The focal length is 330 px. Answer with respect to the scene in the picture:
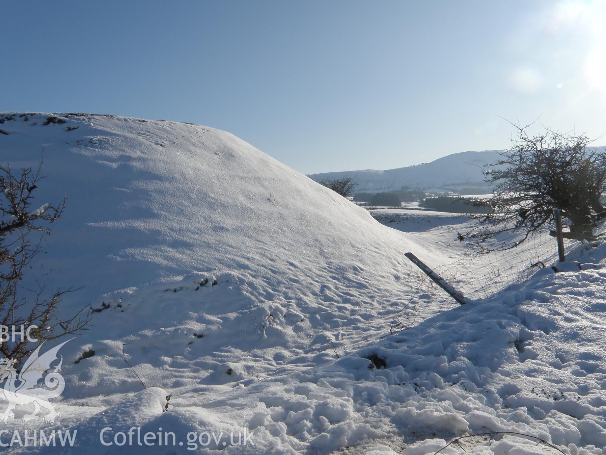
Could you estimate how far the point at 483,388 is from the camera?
3.92 meters

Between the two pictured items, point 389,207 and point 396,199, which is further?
point 396,199

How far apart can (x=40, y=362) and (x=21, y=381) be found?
30.2 inches

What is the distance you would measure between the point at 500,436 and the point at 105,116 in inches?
665

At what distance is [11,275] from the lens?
5218 mm

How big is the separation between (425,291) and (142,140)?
11674mm

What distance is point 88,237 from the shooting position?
25.7ft

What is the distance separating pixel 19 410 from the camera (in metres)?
3.14

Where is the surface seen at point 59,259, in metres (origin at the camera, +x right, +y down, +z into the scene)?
(-5.21, 0.68, 7.13)

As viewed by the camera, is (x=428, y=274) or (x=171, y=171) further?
(x=171, y=171)

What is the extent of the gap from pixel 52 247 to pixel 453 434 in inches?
327

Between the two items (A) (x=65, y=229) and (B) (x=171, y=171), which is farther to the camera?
(B) (x=171, y=171)

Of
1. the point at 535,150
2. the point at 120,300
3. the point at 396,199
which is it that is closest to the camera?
the point at 120,300

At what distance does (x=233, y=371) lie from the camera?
5.59 metres

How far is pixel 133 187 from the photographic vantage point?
9.98 metres

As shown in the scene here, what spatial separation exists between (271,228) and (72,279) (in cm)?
541

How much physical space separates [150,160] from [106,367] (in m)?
8.21

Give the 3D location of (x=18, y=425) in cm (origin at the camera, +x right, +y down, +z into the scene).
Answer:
(-254, 176, 296)

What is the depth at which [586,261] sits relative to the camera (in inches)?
273

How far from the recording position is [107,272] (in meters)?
6.98

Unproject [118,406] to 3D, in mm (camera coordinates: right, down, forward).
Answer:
(-1831, 1775, 3308)

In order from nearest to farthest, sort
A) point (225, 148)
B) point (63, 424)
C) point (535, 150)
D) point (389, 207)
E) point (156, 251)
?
point (63, 424) < point (156, 251) < point (535, 150) < point (225, 148) < point (389, 207)

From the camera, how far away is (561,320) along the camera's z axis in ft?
16.2
